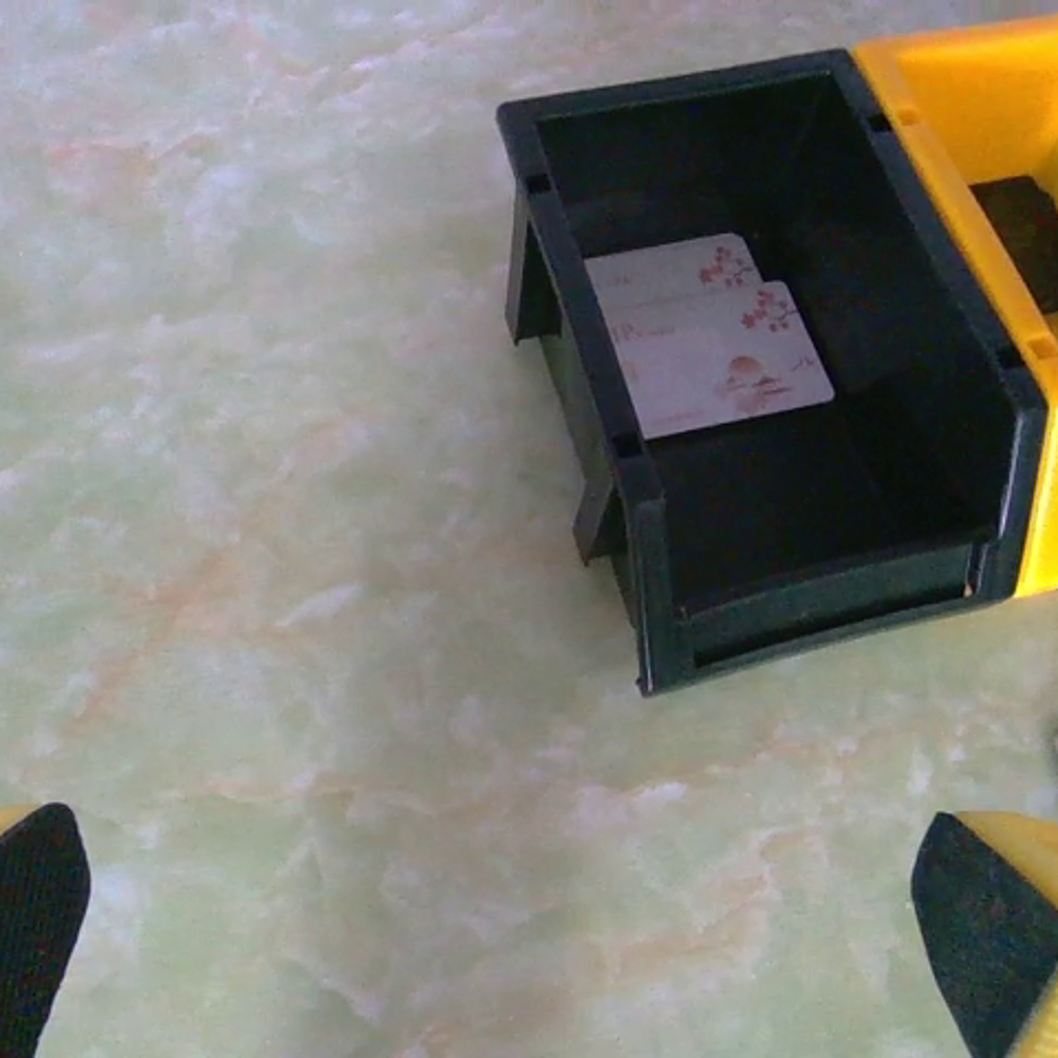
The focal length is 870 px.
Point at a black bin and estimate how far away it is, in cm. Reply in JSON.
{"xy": [860, 512], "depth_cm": 30.1}
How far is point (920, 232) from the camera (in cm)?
25.5
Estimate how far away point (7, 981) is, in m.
0.080
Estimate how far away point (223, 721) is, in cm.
27.2
